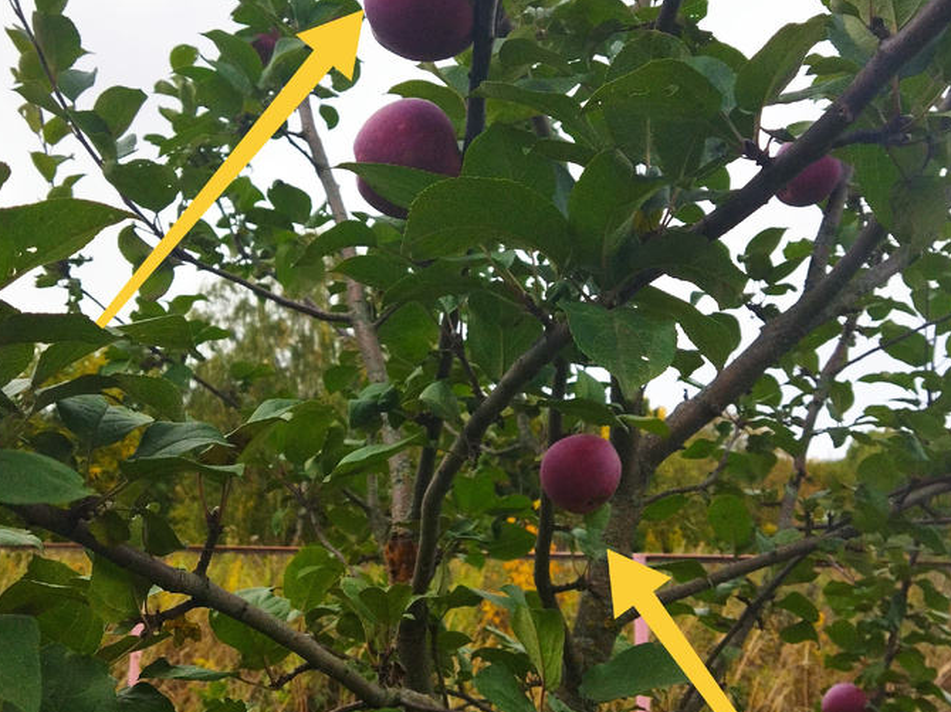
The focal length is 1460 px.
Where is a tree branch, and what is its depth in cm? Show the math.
Position in the image: (765, 348)
Edges: (646, 464), (886, 231)
Span in the image = √((886 - 646)² + (464 - 231)²) = 334 px
Actual span ≈ 25.0 cm
Distance = focal length · actual span / span in the image = 1460 · 25.0 / 334 = 109.3 cm
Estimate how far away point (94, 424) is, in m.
0.66
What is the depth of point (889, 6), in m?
0.69
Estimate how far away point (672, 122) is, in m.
0.70
